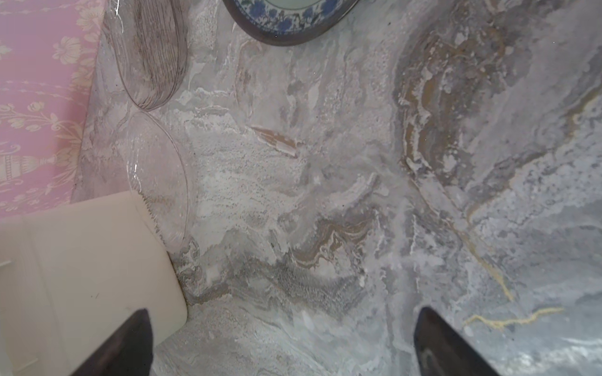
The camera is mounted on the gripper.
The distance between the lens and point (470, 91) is 15.2 centimeters.
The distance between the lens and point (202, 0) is 25.5 centimeters.
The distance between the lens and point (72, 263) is 34.1 centimeters.
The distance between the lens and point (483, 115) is 15.2 centimeters.
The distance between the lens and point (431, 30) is 15.4 centimeters.
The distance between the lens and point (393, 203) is 19.5 centimeters.
